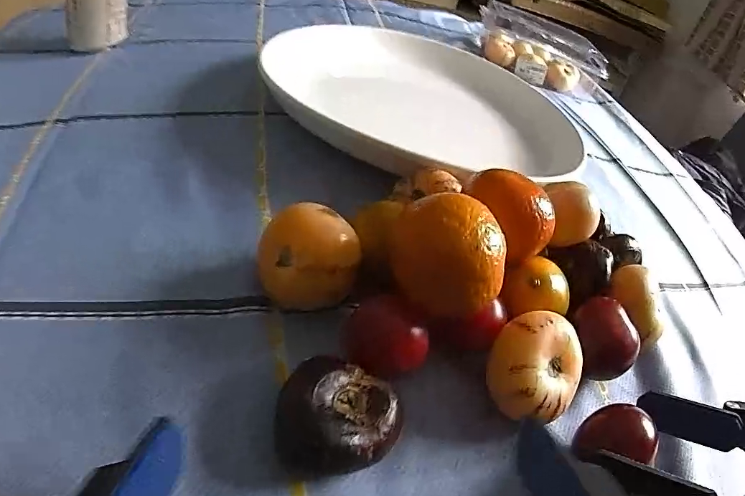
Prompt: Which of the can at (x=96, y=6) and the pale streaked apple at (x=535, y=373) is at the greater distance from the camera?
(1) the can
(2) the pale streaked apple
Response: 1

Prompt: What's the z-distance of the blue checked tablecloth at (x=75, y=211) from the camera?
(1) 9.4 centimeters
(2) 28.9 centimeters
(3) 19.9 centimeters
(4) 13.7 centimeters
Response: 3

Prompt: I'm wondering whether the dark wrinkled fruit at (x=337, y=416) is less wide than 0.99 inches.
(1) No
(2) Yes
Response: 1

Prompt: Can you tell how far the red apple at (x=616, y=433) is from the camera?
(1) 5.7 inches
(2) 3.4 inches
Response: 1

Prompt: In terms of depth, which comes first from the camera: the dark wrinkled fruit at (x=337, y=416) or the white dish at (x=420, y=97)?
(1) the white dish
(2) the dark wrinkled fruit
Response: 2

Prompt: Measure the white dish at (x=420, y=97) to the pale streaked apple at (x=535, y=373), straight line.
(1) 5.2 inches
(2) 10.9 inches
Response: 2

